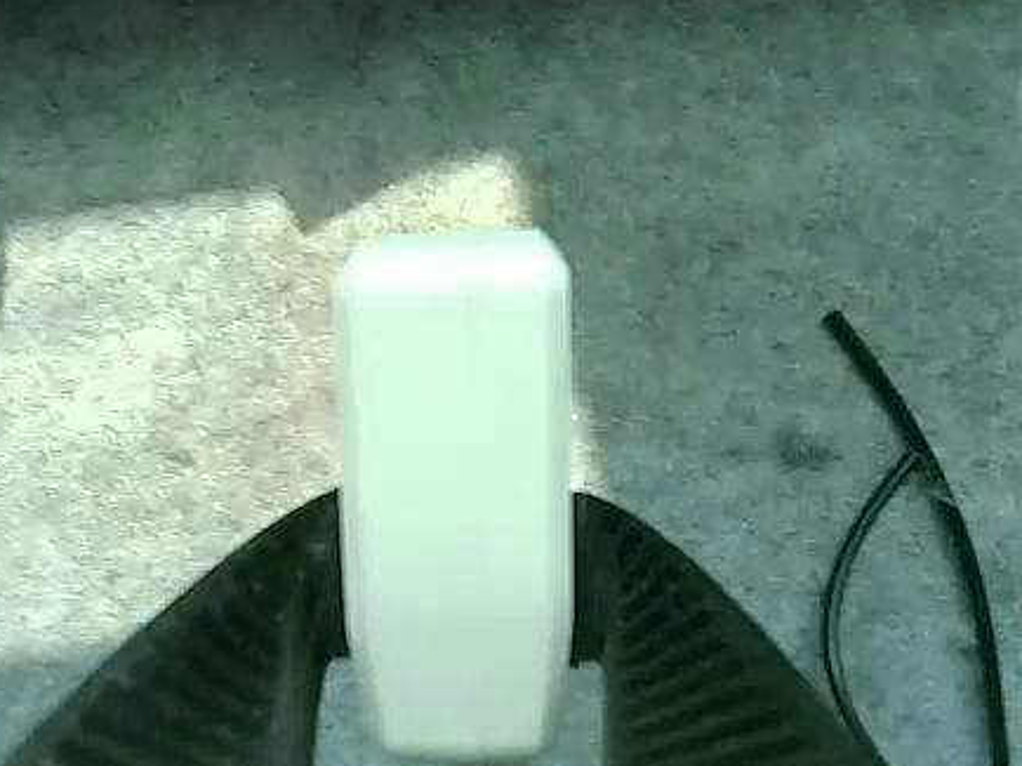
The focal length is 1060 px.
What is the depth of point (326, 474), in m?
0.253
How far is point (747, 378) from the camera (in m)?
0.266
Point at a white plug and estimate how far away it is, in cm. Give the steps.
Position in the image: (460, 399)
Edges: (344, 505), (568, 500)
Size in pixels = √((568 − 344)² + (505 − 500)²) = 224 px
True size ≈ 2.3 cm
Depth = focal length × true size ÷ size in pixels = 1060 × 2.3 ÷ 224 = 10.9 cm
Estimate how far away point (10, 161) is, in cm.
26.1
